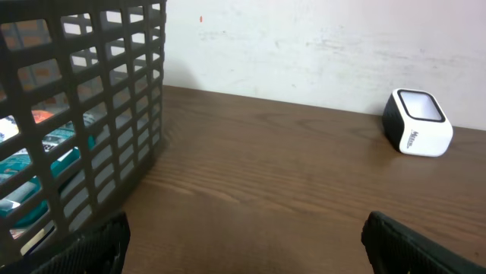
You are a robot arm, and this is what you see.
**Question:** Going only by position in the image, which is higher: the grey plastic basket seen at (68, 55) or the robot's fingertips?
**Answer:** the grey plastic basket seen at (68, 55)

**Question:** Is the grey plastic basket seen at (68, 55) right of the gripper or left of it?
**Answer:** left

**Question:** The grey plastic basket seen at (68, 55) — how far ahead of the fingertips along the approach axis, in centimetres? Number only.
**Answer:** 9.1

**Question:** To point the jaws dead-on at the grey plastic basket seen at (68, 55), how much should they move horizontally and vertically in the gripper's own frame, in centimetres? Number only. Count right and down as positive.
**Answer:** [-11.2, -5.0]

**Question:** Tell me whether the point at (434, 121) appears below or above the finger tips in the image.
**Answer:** above

